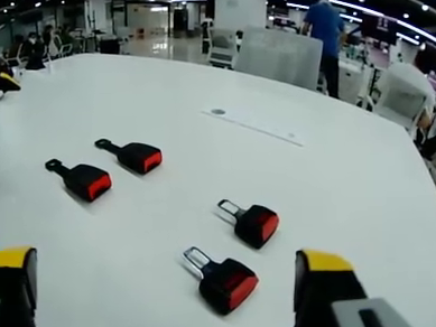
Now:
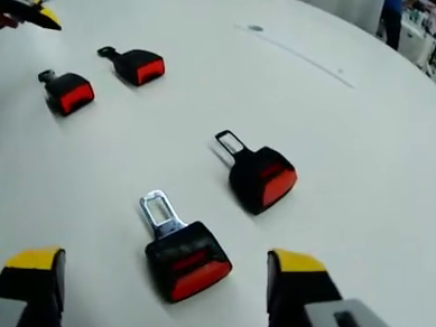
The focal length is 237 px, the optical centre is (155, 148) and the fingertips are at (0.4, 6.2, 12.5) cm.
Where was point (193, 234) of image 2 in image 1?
[229, 265]
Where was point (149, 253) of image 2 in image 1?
[202, 286]
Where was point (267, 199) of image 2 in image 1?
[264, 237]
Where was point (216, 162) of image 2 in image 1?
[222, 222]
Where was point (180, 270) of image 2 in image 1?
[230, 287]
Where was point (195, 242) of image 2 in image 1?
[233, 269]
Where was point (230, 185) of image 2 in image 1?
[236, 234]
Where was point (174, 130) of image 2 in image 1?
[184, 205]
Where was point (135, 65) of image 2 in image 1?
[138, 157]
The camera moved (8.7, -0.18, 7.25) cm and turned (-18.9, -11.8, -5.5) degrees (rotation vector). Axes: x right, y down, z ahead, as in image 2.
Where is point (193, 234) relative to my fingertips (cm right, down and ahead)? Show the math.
In image 1: (229, 265)
Lens distortion: too large to triangulate
Estimated depth ≈ 15.2 cm
Right of the camera ≈ 2.6 cm
Down from the camera ≈ 5.8 cm
Offset = (right, down, depth) - fingertips = (2.6, 5.8, 15.2) - (0.4, 6.2, 12.5) = (2.2, -0.4, 2.7) cm
Is that point where the fingertips would close? no
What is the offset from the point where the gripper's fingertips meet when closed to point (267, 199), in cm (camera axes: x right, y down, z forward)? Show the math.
In image 1: (264, 237)
Lens distortion: too large to triangulate
Estimated depth ≈ 17.0 cm
Right of the camera ≈ 8.8 cm
Down from the camera ≈ 4.1 cm
Offset = (right, down, depth) - fingertips = (8.8, 4.1, 17.0) - (0.4, 6.2, 12.5) = (8.4, -2.1, 4.5) cm
Is that point where the fingertips would close? no
